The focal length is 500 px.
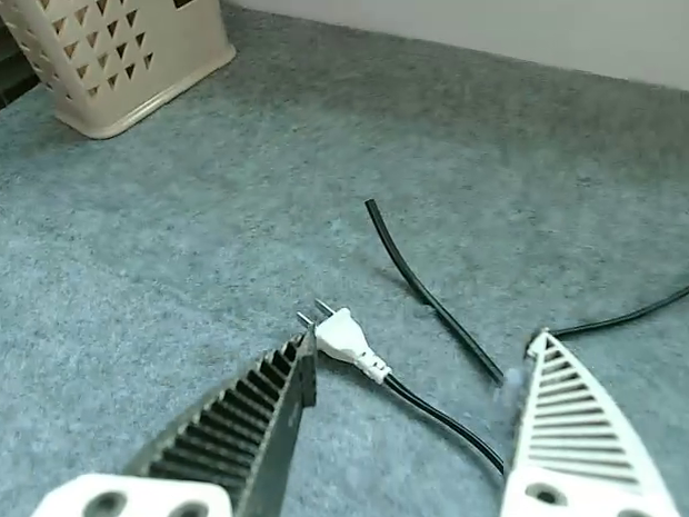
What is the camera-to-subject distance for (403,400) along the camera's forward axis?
0.720ft

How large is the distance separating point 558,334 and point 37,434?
238mm

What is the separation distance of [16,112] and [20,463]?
0.281 metres

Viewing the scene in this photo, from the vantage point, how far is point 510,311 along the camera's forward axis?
0.244 meters

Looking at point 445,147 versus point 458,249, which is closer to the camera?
point 458,249

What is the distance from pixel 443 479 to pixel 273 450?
0.125m

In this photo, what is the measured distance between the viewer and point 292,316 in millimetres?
250

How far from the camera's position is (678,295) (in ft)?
0.781

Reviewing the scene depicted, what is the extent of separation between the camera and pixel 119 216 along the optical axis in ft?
0.993

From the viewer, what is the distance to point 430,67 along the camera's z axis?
0.384m

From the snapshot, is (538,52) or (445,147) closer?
(445,147)

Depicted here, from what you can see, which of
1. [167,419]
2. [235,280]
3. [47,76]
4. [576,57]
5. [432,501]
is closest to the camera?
[432,501]

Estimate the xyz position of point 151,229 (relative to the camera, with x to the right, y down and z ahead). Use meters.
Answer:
(-0.112, -0.017, 0.294)

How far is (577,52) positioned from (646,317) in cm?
21.9

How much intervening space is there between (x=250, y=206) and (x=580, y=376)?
234 millimetres

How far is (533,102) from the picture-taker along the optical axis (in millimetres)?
348

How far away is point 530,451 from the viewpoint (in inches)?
3.21

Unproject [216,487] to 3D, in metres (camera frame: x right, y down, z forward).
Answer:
(-0.019, 0.034, 0.076)

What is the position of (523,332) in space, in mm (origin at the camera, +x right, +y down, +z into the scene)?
(84, 35, 237)

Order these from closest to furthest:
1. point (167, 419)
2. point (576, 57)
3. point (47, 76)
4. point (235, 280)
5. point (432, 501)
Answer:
point (432, 501) < point (167, 419) < point (235, 280) < point (47, 76) < point (576, 57)

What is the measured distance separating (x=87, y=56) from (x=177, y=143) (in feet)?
0.238

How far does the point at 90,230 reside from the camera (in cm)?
29.6

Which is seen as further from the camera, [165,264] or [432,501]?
[165,264]
